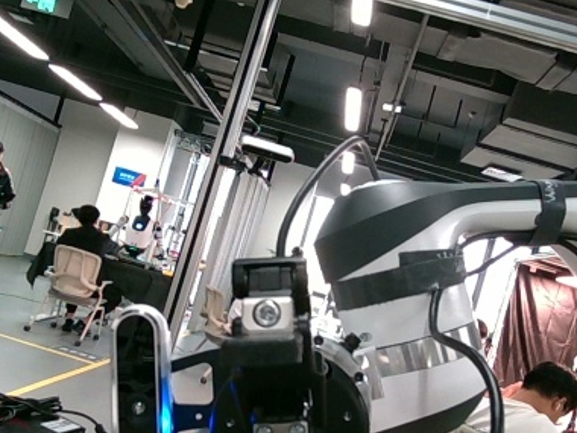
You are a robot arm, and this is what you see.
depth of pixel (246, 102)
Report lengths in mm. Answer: 1383mm
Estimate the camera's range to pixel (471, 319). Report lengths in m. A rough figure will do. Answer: 0.39m
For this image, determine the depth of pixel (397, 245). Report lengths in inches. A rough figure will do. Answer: 16in
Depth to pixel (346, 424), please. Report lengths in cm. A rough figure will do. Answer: 21cm
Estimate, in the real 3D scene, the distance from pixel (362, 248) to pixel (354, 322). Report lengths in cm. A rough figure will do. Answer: 5cm
